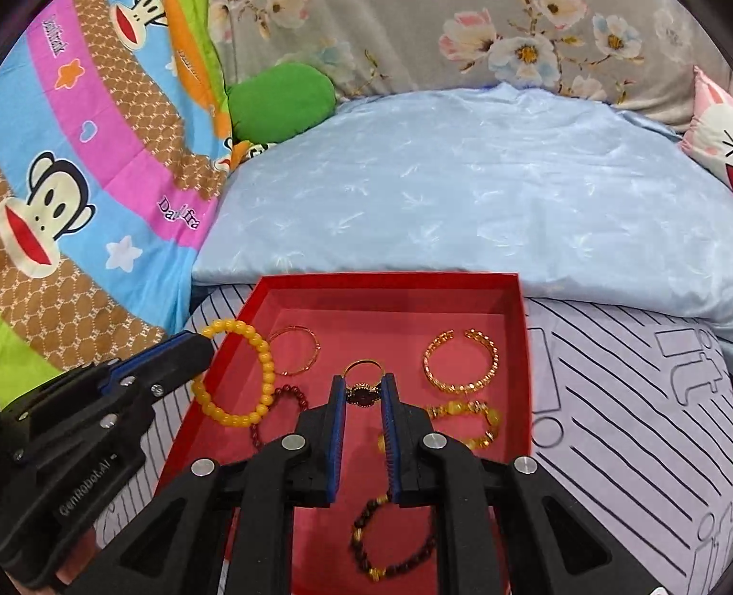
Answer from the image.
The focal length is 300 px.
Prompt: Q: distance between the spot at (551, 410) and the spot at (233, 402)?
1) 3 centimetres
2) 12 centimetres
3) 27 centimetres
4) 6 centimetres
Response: 3

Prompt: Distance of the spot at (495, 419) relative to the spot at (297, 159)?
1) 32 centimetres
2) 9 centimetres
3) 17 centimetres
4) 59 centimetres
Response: 4

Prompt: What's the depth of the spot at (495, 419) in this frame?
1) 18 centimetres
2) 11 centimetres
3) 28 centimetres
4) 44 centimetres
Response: 1

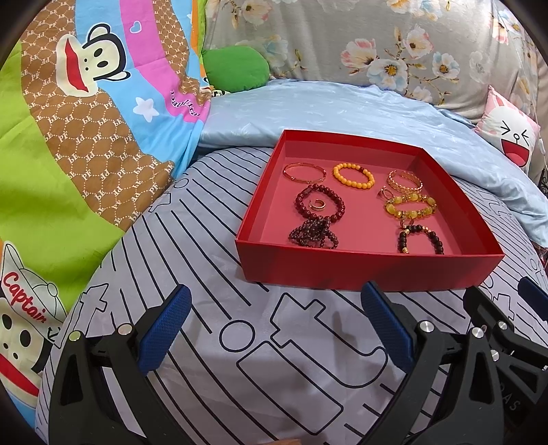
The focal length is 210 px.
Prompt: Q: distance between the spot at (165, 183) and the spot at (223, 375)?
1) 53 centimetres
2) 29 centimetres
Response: 2

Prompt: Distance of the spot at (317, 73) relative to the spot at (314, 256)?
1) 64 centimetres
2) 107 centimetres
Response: 2

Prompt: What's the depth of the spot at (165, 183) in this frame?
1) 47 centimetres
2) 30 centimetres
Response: 2

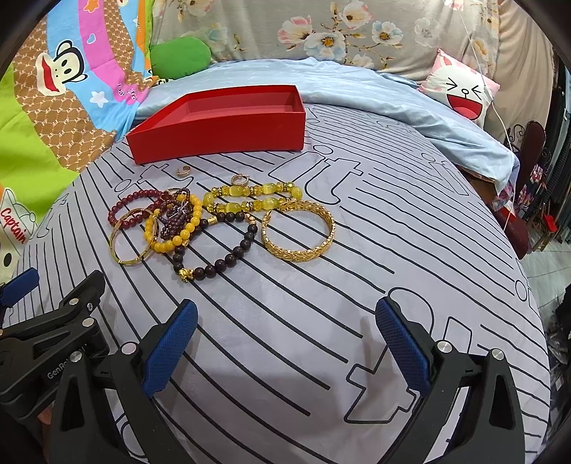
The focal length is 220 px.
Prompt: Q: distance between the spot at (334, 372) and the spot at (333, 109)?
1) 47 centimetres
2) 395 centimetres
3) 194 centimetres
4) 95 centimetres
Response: 1

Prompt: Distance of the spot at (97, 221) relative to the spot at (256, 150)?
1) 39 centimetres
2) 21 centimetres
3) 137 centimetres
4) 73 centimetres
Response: 2

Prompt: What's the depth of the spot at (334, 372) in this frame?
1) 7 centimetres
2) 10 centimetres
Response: 2

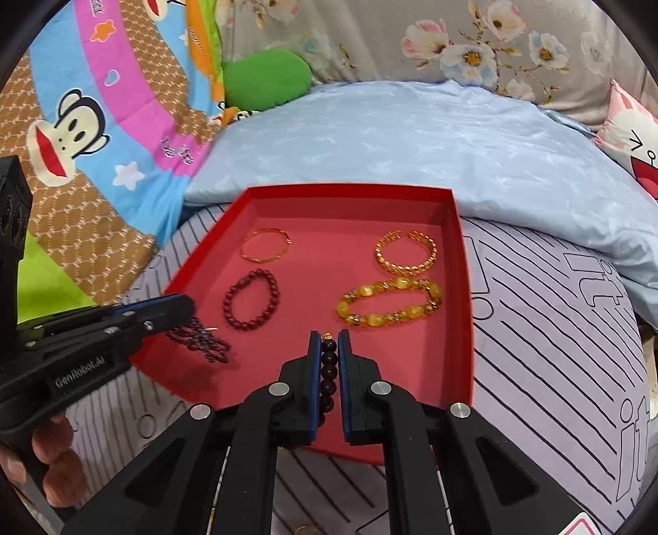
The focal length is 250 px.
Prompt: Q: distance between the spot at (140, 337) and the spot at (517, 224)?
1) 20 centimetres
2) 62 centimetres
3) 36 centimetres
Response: 3

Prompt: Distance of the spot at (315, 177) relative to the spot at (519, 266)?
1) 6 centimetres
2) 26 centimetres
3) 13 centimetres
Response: 2

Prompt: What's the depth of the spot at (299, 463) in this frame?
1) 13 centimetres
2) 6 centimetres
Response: 1

